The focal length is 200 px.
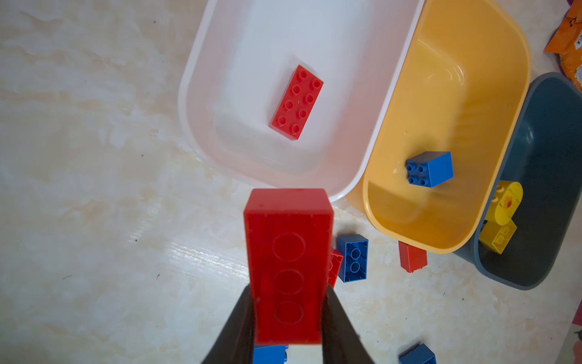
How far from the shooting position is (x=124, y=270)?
0.672ft

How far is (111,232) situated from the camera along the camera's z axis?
0.198 m

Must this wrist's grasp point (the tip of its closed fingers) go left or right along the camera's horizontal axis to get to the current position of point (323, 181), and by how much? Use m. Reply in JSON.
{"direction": "right", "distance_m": 0.039}

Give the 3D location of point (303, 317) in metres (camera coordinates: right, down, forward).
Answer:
(0.007, 0.054, 0.084)

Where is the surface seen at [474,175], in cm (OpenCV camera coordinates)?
(22.8, -0.3, 24.8)

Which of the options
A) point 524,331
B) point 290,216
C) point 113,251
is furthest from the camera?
point 524,331

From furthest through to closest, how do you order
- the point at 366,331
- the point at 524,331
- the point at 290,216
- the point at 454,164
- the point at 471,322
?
1. the point at 524,331
2. the point at 471,322
3. the point at 366,331
4. the point at 454,164
5. the point at 290,216

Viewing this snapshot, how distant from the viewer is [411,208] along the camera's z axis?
11.23 inches

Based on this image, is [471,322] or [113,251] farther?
[471,322]

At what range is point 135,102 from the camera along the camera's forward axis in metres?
0.192

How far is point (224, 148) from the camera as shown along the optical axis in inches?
8.36

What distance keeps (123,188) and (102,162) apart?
28 mm

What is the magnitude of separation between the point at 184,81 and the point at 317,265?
0.467ft

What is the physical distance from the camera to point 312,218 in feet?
0.227

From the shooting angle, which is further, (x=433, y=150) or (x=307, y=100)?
(x=433, y=150)

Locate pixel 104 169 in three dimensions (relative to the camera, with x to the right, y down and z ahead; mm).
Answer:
(-172, -7, 192)

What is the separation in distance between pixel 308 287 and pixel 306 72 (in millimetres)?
188

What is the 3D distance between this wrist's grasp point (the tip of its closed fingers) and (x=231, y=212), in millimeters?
146

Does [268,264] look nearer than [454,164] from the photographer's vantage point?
Yes

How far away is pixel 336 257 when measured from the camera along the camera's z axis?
0.246m

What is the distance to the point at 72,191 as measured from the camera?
18.7 cm

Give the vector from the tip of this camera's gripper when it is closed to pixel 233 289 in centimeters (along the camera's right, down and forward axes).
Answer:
(-6.1, 7.0, 14.1)

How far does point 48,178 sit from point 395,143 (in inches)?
14.50

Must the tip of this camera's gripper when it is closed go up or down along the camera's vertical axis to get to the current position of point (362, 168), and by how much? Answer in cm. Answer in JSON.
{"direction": "up", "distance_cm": 5.9}

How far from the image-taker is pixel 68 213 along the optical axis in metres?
0.188

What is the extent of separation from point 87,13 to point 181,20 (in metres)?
0.074

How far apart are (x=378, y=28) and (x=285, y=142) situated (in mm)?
158
